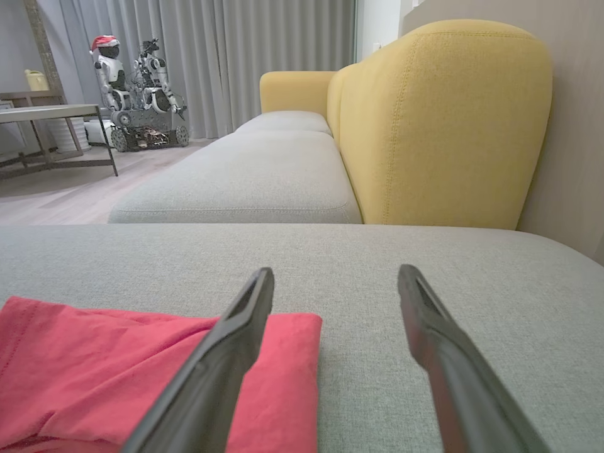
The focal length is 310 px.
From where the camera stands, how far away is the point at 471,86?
501 mm

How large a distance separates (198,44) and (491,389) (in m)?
4.058

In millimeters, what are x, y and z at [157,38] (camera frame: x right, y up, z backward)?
(-1477, 1935, -3445)

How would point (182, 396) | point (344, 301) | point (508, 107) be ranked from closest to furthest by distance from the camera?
1. point (182, 396)
2. point (344, 301)
3. point (508, 107)

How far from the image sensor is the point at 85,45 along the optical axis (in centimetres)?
345.8

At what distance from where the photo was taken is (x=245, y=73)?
11.612 feet

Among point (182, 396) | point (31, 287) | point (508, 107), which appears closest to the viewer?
point (182, 396)

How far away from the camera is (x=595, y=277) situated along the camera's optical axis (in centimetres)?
32.9

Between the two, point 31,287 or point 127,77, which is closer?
point 31,287

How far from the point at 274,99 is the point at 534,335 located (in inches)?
114.46

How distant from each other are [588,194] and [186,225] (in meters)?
0.644

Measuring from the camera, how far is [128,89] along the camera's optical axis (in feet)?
11.158

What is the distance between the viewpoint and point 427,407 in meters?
0.189

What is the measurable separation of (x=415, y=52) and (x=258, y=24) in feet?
11.197

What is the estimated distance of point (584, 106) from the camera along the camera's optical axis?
46.8 centimetres

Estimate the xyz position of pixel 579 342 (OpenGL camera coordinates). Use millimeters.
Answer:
(235, -98, -231)

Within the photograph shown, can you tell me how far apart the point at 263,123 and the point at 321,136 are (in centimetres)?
67.4

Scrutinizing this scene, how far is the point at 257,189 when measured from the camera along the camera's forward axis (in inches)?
28.07

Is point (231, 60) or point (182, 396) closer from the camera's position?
point (182, 396)

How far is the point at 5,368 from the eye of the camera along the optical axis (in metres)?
0.188

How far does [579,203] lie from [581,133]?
0.117 m

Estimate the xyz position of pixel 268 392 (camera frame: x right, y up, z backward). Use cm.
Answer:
(-1.9, -9.4, -17.0)

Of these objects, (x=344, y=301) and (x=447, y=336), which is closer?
(x=447, y=336)
